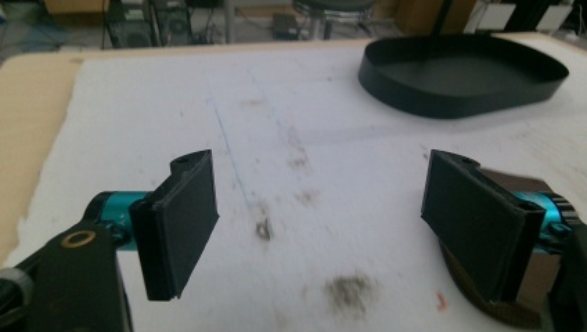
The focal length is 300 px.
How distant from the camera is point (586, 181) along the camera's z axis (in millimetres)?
272

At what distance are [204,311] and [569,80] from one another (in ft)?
1.89

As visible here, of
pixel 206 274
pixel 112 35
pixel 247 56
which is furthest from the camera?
pixel 112 35

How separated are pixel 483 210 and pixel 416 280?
12.5cm

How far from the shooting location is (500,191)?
0.08 metres

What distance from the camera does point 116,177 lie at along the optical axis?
222mm

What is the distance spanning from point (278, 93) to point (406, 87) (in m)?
0.14

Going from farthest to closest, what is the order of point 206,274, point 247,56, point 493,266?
point 247,56 > point 206,274 > point 493,266

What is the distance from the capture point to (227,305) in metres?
0.16

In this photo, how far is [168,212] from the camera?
2.75 inches

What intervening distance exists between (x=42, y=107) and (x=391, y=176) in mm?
329

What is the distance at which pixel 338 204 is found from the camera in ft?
0.74

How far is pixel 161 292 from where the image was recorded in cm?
7.2

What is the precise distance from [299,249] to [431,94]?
0.22m

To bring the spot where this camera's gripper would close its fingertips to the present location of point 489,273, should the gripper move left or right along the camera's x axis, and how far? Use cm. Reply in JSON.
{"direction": "right", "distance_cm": 4.0}

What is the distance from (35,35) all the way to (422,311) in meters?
2.45

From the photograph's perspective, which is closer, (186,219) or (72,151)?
(186,219)

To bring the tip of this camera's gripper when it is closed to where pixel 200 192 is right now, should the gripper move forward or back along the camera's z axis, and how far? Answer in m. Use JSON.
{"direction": "back", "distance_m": 0.025}

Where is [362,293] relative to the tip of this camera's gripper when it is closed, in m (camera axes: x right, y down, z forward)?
(0.030, 0.068, 0.062)

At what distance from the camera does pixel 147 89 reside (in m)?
0.32

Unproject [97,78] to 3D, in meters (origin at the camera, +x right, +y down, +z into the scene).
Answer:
(-0.212, -0.095, 0.323)

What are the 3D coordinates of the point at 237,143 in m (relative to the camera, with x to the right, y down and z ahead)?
(-0.049, -0.020, 0.264)

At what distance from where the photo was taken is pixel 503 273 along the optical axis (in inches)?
2.83

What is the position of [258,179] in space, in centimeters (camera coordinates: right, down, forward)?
(-2.8, 1.0, 23.5)

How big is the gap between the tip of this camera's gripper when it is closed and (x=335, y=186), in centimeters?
12.7

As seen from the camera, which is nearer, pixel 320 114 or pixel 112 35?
pixel 320 114

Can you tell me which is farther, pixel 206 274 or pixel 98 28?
pixel 98 28
